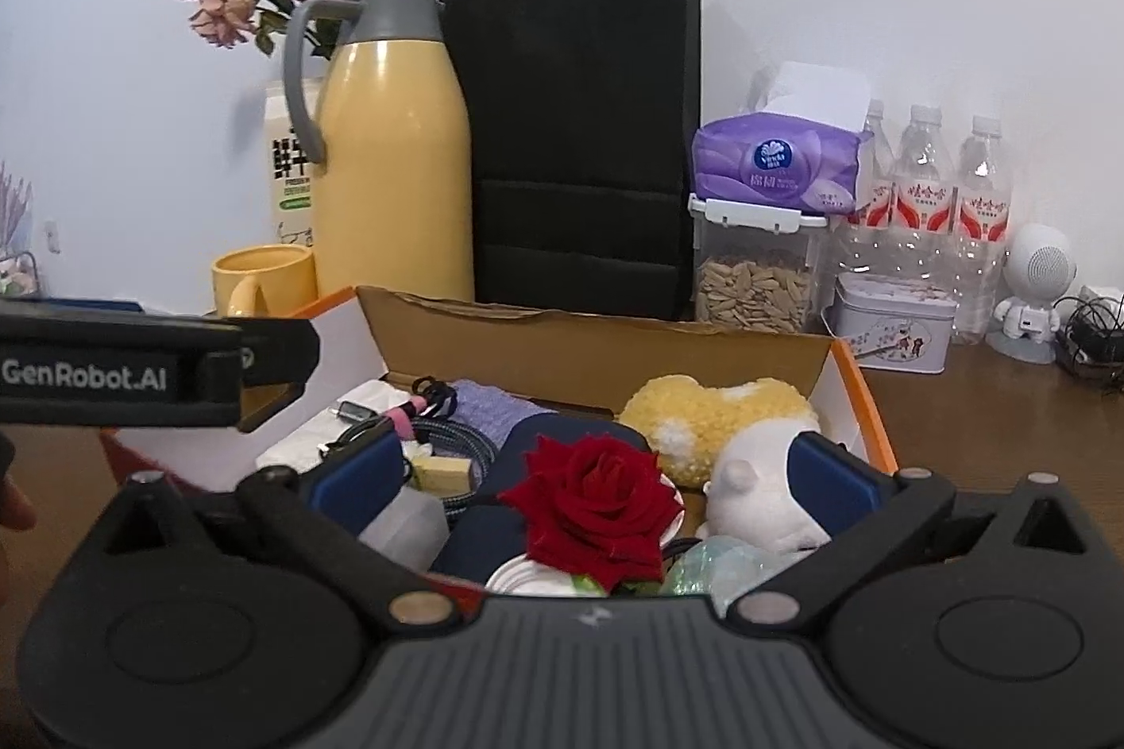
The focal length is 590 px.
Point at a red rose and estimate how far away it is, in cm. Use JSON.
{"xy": [596, 505], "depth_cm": 17.5}
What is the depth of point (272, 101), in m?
0.514
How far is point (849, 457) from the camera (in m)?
0.110
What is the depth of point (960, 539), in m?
0.076
